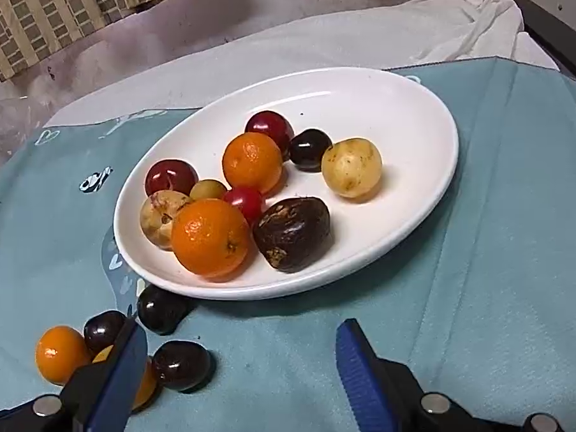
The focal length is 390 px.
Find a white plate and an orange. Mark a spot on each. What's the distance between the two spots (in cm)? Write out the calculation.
White plate: at (381, 106), depth ≈ 30.1 cm
Orange: at (254, 161), depth ≈ 26.7 cm
Gap across the image ≈ 12.0 cm
Depth gap = 30.1 − 26.7 = 3.4 cm
Total distance = √(gap across the image² + depth gap²) = √(12.0² + 3.4²) = 12.5 cm
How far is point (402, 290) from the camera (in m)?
0.195
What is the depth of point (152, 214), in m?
0.266
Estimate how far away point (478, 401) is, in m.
0.132
